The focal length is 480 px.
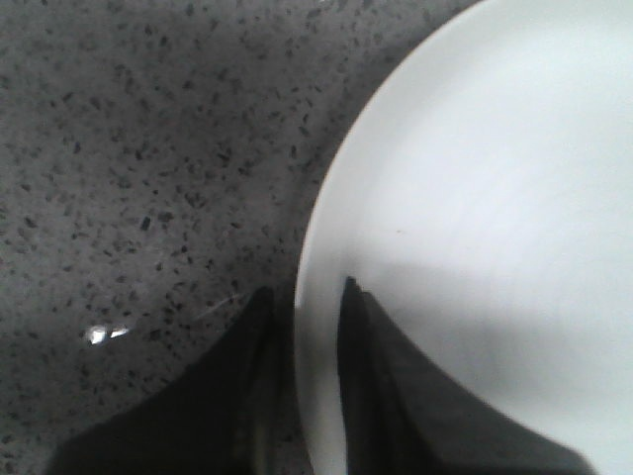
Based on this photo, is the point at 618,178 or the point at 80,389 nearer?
the point at 80,389

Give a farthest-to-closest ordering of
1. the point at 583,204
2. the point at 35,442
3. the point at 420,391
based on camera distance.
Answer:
the point at 583,204 > the point at 35,442 > the point at 420,391

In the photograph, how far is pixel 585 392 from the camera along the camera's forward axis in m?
0.14

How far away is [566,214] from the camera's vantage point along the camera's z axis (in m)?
0.14

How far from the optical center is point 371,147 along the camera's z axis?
0.13 m

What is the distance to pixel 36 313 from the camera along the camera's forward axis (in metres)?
0.12

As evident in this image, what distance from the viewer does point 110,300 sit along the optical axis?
0.404 ft

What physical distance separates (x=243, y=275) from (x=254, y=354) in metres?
0.04

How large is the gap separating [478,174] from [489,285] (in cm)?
3.1

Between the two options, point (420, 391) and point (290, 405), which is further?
point (290, 405)

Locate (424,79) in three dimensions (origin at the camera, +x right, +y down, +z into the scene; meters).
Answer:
(0.029, -0.036, 0.130)

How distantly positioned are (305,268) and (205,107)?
0.166 ft

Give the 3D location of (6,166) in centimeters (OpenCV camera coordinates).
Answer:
(-7.7, -1.2, 12.2)

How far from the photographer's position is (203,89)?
0.13 metres

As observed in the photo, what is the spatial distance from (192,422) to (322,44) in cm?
10.4

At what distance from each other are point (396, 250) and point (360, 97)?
4.4 centimetres

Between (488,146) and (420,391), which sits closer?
(420,391)

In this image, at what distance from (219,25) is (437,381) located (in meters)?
0.10

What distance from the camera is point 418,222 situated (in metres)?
0.13

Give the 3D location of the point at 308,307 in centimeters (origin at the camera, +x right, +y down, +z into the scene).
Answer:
(-0.2, 2.3, 12.3)

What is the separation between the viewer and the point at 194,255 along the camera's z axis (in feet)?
0.41

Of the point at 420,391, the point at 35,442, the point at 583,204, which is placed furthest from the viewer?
the point at 583,204

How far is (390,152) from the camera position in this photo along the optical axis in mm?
131
